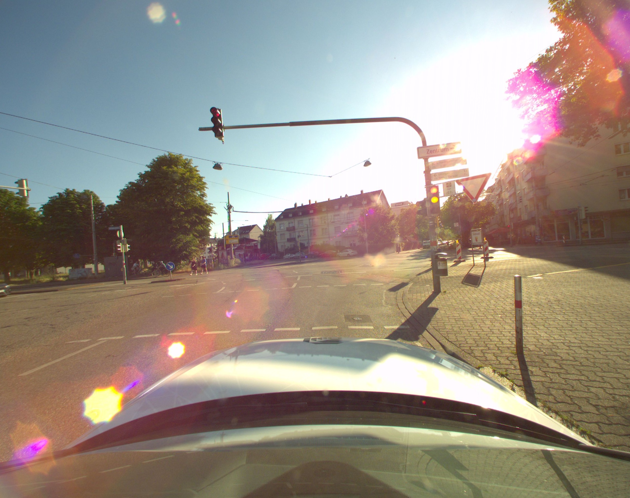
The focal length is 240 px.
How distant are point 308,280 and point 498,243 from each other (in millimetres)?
36093

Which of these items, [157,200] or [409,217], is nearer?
[157,200]

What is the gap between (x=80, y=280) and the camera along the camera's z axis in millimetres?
28534

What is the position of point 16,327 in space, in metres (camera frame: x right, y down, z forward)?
(-8.72, 2.25, 6.77)

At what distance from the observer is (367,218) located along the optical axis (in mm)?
48291

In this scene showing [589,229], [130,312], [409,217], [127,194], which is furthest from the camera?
[409,217]

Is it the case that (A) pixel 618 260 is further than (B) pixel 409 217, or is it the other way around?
(B) pixel 409 217

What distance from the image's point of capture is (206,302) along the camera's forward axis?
7606 millimetres

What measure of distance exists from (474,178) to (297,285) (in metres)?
6.91

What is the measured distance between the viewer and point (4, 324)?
285 inches

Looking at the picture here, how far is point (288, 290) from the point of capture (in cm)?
873

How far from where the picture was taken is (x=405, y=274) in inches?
449

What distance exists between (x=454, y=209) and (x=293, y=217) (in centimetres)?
4890

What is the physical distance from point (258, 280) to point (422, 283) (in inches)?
321

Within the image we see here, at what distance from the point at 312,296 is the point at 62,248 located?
46.6 metres

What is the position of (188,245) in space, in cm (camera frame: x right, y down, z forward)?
(-1737, -24, 3128)

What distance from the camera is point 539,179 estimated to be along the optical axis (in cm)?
3436

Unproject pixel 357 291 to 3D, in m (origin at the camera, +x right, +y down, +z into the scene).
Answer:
(1.30, 1.46, 8.00)

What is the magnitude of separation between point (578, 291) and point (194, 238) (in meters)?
35.6

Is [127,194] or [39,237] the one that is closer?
[127,194]

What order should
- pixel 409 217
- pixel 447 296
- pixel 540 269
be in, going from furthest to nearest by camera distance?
pixel 409 217
pixel 540 269
pixel 447 296

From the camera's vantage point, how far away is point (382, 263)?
18.0m

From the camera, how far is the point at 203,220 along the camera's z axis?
3265 cm
